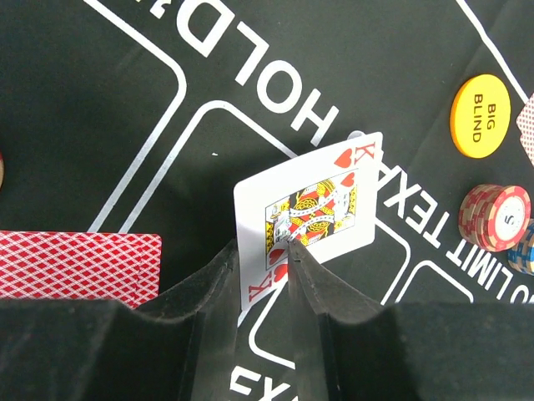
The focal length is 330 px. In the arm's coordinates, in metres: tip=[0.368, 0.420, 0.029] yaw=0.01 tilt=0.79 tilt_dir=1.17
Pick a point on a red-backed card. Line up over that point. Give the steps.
Red-backed card: at (43, 265)
Spot straight below the gripper: (264, 247)
Error right in the image ≈ -0.087 m
Error up in the image ≈ 0.001 m
Image right, in the arm's axes = (cos(yaw), sin(yaw)) = (cos(0.01), sin(0.01)) = (1.000, 0.010)
Image up, in the arm's axes = (-sin(yaw), cos(yaw)) = (-0.010, 1.000)
Move = error right × image right + error up × image up = -0.087 × (1.000, 0.010) + 0.001 × (-0.010, 1.000) = (-0.087, 0.000) m
New position = tip + move = (0.368, 0.420) + (-0.087, 0.000) = (0.281, 0.420) m
Length of the move = √((-0.087)² + 0.000²) = 0.087 m
Lined up to begin with (within 0.02 m)? 0.087 ≥ 0.02, so no
